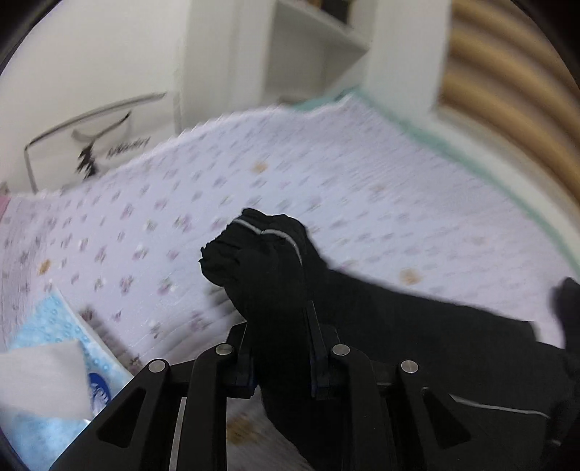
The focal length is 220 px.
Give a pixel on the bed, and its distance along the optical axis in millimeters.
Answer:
[363,203], 295 millimeters

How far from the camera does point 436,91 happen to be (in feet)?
1.677

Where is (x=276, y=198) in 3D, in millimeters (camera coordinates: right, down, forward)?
(-11, -61, 271)

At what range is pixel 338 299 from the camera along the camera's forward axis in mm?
175

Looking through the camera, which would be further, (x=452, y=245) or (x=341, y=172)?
(x=341, y=172)

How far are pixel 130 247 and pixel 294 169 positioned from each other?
25.2 cm

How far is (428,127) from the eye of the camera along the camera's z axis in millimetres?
620

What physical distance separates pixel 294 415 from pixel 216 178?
28.2 cm

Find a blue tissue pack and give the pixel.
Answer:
(47,370)

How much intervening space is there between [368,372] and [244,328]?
57mm

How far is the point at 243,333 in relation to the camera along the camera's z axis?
0.092 meters

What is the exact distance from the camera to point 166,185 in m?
0.266

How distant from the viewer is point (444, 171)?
1.502ft

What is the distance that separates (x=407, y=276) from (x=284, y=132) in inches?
15.31

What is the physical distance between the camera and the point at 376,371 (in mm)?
68

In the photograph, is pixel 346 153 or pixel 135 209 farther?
pixel 346 153

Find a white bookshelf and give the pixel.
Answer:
[312,47]

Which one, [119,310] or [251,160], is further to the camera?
[251,160]

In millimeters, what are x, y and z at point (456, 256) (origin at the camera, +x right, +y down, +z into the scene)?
(233, 11, 240)

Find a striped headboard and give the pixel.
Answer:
(508, 94)

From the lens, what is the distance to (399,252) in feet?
0.773
